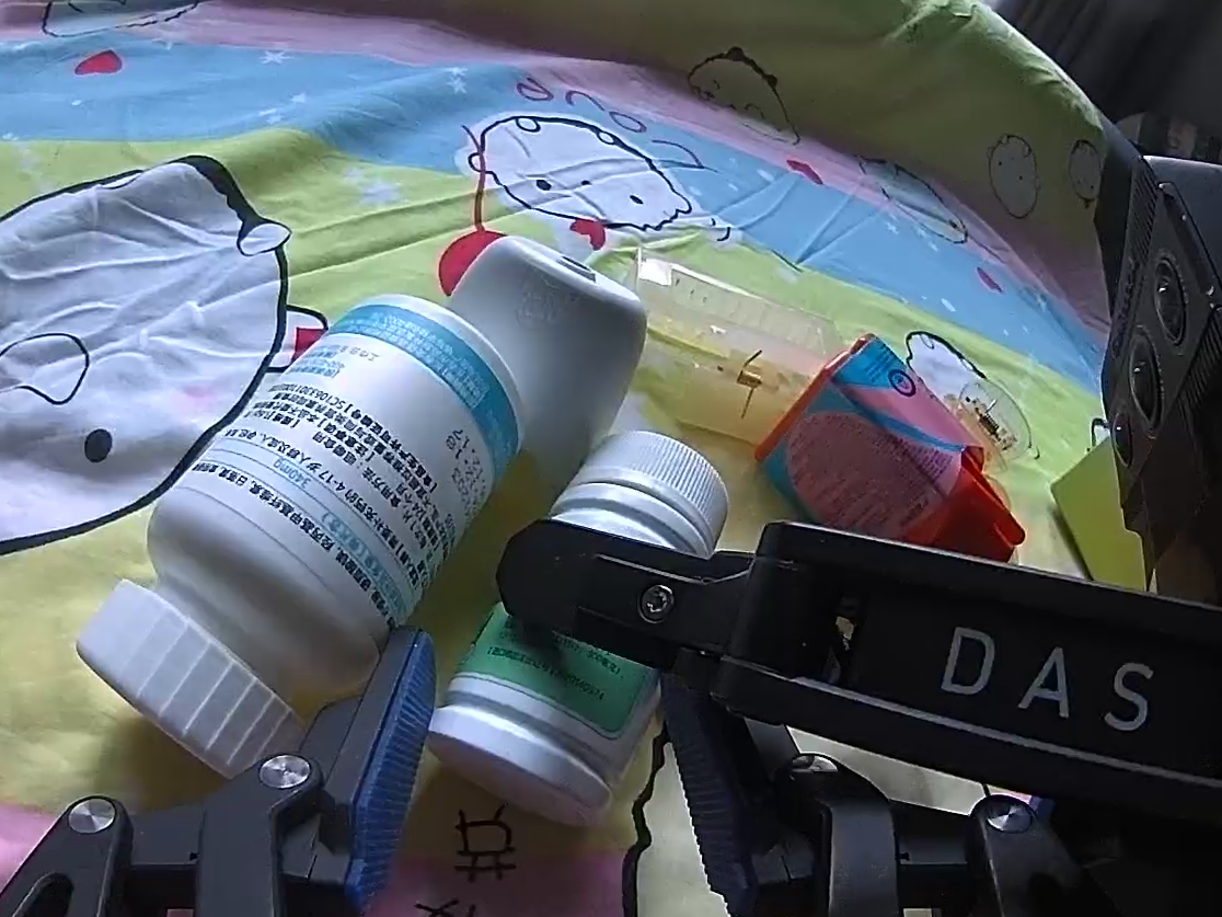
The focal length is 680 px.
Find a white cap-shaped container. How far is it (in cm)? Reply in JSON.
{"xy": [557, 336], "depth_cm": 15.3}
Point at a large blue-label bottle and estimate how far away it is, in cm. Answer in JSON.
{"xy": [327, 479], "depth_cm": 10.7}
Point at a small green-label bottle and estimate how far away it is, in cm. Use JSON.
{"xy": [579, 665], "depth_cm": 10.7}
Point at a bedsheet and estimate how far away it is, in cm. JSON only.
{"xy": [229, 106], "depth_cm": 24.5}
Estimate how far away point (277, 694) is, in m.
0.096
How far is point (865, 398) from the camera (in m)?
0.171
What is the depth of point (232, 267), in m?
0.192
